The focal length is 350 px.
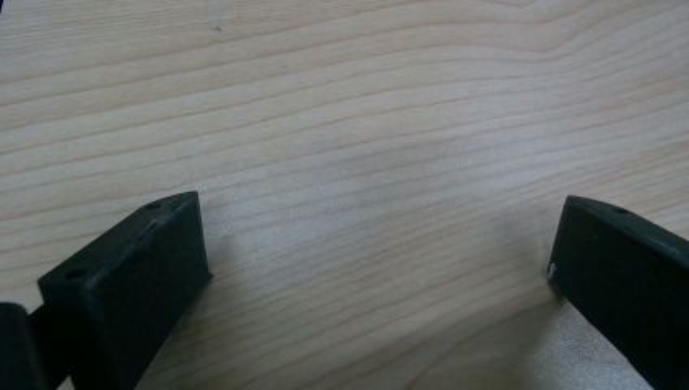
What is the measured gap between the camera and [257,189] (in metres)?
0.11

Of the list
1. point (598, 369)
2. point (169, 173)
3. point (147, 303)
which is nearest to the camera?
point (147, 303)

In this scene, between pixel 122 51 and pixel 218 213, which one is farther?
pixel 122 51

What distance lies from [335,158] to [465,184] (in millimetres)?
41

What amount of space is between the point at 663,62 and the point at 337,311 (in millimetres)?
150

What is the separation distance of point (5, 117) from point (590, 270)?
0.578 ft

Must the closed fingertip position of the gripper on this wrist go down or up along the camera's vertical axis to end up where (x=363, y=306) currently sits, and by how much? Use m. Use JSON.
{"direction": "down", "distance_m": 0.022}

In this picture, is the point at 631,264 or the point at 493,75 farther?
the point at 493,75

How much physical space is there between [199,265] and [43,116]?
8.8 cm

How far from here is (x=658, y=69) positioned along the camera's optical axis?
0.13 m

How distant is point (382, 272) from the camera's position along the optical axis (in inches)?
3.86

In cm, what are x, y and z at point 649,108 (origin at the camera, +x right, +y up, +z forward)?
(10.7, 3.1, 12.3)

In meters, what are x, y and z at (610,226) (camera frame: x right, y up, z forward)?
(0.053, -0.006, 0.070)

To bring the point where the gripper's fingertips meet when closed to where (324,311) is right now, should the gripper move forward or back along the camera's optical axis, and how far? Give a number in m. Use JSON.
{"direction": "back", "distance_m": 0.020}

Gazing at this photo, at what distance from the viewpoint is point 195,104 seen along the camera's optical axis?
121 mm

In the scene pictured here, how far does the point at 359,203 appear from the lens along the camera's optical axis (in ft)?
0.35

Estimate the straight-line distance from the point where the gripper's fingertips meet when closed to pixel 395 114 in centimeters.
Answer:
3.6

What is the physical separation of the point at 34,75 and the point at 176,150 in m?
0.06

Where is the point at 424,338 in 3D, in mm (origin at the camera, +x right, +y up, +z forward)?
(21, -37, 91)

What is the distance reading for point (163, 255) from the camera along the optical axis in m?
0.07

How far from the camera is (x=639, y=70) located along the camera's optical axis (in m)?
0.13

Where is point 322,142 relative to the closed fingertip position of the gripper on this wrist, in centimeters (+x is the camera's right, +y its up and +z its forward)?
(-1.7, 2.5, 0.2)

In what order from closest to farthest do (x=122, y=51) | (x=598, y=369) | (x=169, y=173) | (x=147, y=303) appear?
(x=147, y=303)
(x=598, y=369)
(x=169, y=173)
(x=122, y=51)

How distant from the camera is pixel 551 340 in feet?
0.30

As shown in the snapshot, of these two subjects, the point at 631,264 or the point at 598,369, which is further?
the point at 598,369

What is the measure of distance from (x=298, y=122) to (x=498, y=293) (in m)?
0.08

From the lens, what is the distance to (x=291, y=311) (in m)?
0.09
